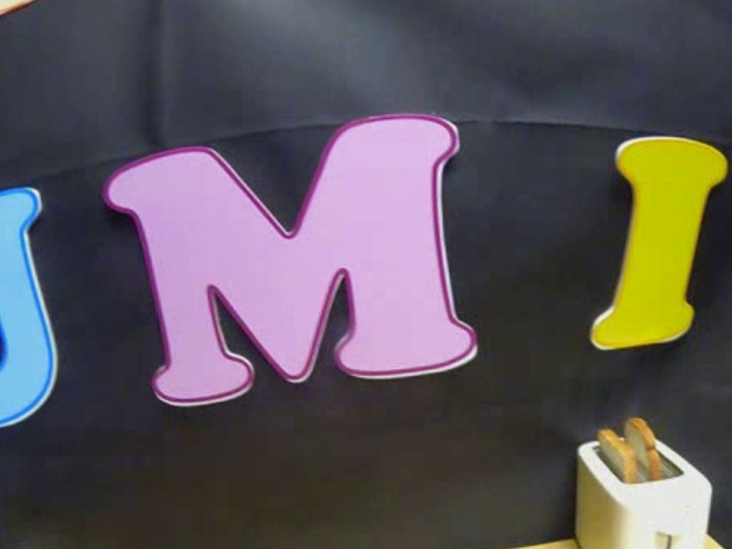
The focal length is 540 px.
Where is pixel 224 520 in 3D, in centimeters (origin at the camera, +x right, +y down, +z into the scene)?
(-19.5, 36.3, 61.1)

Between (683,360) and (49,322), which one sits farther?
(683,360)

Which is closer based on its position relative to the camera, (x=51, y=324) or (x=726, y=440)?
(x=51, y=324)

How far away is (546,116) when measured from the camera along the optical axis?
1.845 feet

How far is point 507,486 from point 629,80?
2.056 ft

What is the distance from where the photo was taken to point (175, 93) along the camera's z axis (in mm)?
525

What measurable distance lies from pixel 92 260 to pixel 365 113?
1.129 feet

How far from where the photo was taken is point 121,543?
0.606 metres

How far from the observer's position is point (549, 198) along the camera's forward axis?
577mm

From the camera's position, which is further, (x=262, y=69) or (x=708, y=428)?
(x=708, y=428)

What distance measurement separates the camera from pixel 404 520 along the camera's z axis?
62.7 cm

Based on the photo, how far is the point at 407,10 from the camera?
1.763 ft

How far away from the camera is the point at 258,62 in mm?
531

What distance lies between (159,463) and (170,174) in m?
0.397

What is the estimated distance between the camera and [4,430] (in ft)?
1.773

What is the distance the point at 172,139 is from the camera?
1.742 ft

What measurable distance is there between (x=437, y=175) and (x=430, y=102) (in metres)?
0.096

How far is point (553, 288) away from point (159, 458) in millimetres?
538

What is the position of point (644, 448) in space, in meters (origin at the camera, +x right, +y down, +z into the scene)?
(0.364, 0.234, 0.576)

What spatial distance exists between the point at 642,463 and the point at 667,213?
1.202 feet

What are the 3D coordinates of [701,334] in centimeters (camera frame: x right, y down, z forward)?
(46.3, 6.4, 62.2)
